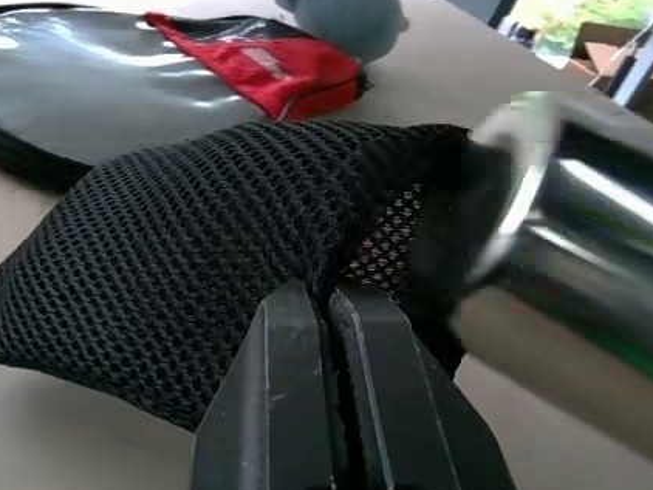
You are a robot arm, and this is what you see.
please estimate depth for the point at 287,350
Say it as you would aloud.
Seven centimetres.
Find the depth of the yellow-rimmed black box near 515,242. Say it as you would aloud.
Not in view.
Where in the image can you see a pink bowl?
Not in this picture.
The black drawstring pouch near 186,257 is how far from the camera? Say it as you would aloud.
Thirteen centimetres.
